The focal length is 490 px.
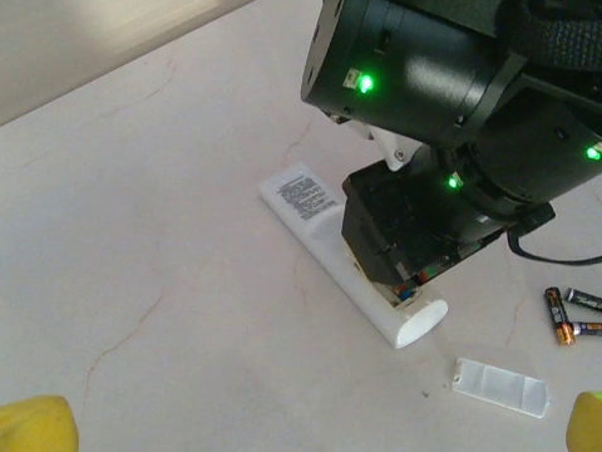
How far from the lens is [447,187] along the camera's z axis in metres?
0.223

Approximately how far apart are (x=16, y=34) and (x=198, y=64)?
0.578 ft

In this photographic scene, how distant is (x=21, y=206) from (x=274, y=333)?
0.842 ft

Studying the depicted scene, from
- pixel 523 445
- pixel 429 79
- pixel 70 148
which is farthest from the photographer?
pixel 70 148

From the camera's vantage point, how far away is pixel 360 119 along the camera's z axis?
0.173 metres

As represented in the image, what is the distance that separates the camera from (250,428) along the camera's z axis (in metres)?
0.314

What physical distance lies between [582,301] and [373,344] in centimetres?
15.7

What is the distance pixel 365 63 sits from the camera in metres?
0.154

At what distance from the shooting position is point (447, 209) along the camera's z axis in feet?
0.756

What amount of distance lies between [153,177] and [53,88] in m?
0.195

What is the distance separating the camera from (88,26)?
53.2 centimetres

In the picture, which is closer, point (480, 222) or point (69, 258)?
point (480, 222)

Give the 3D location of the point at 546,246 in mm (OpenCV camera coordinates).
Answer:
(196, 17, 388)

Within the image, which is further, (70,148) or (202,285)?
(70,148)

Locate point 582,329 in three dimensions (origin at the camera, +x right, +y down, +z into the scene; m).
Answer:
(0.197, 0.073, 0.337)

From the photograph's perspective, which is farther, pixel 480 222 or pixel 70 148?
pixel 70 148

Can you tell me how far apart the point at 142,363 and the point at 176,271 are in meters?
0.075

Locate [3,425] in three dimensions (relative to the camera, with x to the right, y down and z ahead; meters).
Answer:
(-0.047, 0.032, 0.078)

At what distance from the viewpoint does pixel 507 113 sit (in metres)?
0.178

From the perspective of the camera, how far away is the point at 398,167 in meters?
0.255

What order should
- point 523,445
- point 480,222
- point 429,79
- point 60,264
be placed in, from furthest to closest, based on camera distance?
1. point 60,264
2. point 523,445
3. point 480,222
4. point 429,79

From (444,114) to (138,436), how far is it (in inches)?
10.78

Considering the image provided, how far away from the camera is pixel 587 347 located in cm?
33.6
